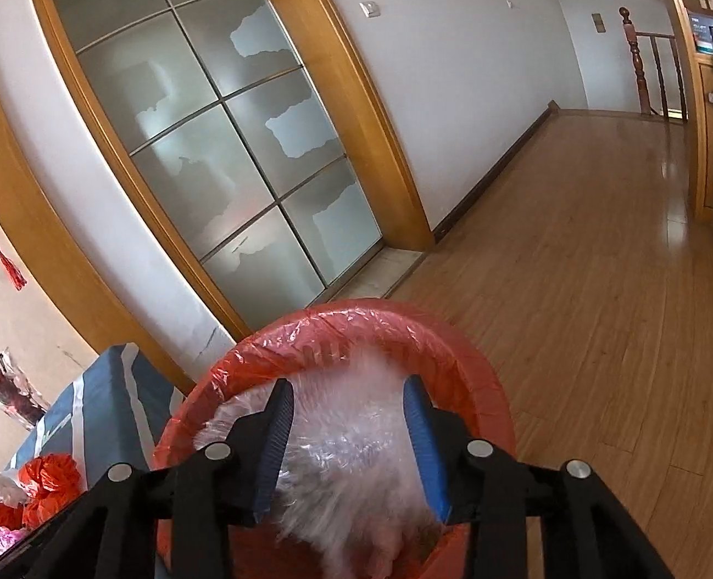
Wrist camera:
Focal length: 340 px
Compute the depth of the bin near column 482, row 383 in camera coordinates. In millimetres, please. No need to be exact. Leave out the unit.
=> 184
Camera-to-wooden floor near column 624, row 273 range (millimetres)? No need to be exact. Leave out the unit.
=> 1038
From this vantage point, how far off is the spot at pixel column 333, row 331 (millimetres)? No need to be exact. Leave out the unit.
=> 310
Camera distance of the spot at pixel column 305, row 156 (millimetres)? No need to be exact. Leave out the unit.
=> 1430
